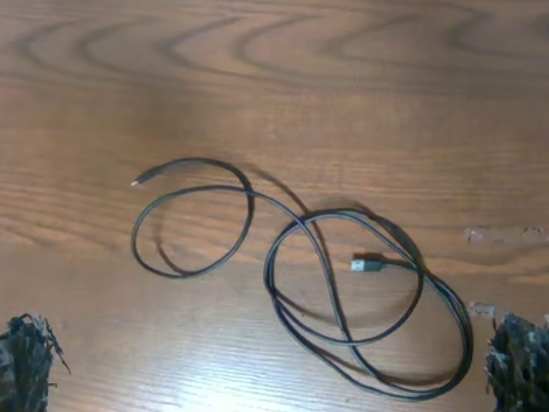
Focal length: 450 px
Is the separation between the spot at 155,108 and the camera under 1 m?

yes

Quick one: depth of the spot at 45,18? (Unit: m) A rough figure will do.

0.56 m

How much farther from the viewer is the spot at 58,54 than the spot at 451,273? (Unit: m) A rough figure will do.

0.09 m

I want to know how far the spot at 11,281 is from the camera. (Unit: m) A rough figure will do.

0.51 m

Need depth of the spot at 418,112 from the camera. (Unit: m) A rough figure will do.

0.48 m

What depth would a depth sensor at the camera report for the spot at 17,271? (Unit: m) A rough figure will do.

0.51 m

